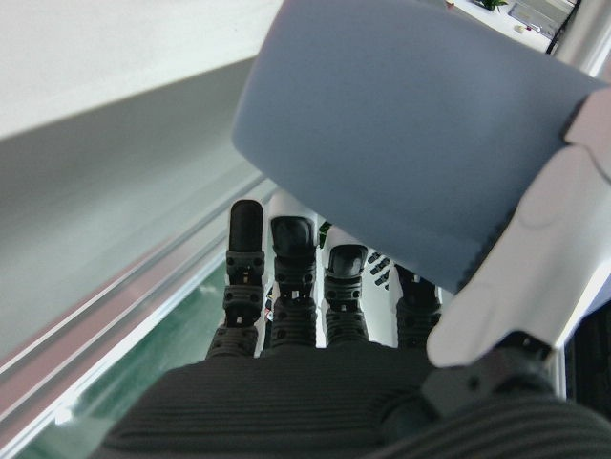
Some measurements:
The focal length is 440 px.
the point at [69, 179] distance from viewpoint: 45 cm.
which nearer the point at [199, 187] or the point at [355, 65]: The point at [355, 65].
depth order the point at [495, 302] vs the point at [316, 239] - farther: The point at [316, 239].
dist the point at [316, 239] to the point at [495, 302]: 12 cm.
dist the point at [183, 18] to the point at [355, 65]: 41 cm.
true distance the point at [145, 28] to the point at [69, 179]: 17 cm.
